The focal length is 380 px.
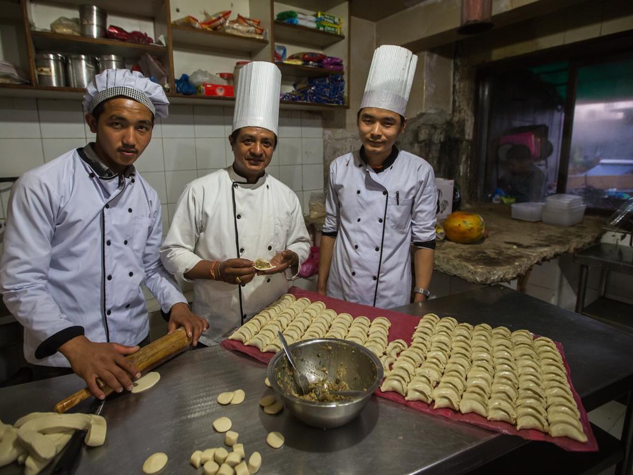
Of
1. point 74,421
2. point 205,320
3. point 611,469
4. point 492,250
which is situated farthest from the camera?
point 492,250

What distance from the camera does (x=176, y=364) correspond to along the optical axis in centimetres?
137

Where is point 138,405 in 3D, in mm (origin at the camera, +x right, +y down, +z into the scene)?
(-540, 509, 1146)

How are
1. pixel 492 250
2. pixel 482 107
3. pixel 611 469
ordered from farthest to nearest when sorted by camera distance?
pixel 482 107 > pixel 492 250 > pixel 611 469

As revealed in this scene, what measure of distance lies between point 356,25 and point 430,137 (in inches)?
55.9

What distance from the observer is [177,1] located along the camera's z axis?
3065 mm

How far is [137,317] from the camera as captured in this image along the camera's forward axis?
169 cm

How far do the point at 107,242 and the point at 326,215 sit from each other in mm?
1331

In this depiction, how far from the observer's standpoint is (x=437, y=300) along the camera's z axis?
6.55 feet

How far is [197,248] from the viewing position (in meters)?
1.97

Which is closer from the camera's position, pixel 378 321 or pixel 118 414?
pixel 118 414

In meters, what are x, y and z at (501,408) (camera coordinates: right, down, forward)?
(0.54, 0.50, 1.12)

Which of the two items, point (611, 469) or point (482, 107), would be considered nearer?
point (611, 469)

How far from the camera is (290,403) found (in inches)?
40.8

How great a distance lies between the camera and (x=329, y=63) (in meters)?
3.57

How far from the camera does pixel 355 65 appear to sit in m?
4.13

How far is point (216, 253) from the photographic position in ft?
6.35

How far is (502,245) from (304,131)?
7.24 feet

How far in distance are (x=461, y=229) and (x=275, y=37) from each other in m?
2.49

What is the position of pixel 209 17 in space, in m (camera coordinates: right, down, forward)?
(-0.86, -1.77, 3.05)

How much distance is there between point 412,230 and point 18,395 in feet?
6.62

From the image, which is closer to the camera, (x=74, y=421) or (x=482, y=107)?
(x=74, y=421)

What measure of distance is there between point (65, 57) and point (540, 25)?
3.97 meters
